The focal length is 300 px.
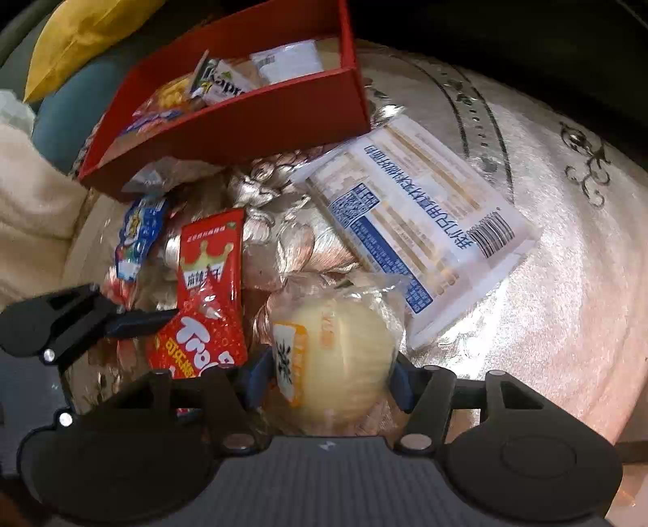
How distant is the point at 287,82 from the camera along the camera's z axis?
0.160 metres

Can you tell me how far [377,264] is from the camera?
16.3 cm

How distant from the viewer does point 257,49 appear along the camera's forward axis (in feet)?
0.912

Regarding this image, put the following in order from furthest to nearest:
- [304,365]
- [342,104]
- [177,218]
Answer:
[177,218] > [342,104] > [304,365]

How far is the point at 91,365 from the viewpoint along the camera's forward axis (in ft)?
0.845

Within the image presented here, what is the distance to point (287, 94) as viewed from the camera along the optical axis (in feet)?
0.550

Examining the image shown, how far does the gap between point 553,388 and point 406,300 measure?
10.5cm

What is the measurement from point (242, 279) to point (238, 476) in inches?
6.73

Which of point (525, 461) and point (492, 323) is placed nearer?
point (525, 461)

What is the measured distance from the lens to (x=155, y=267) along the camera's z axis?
0.792 ft

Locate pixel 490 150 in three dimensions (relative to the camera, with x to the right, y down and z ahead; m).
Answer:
(0.121, -0.096, 0.181)

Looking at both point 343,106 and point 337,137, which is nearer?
point 343,106

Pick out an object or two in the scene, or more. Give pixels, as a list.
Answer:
- cream blanket (36, 194)
- teal cushion (68, 118)
- yellow cushion (81, 36)

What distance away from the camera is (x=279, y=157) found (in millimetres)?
230

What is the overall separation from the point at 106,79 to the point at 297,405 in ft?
1.455

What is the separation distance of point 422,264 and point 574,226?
11.6cm

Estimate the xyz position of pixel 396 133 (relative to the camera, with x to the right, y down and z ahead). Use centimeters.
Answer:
(4.8, -9.9, 18.2)

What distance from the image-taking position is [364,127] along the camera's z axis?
0.202 metres
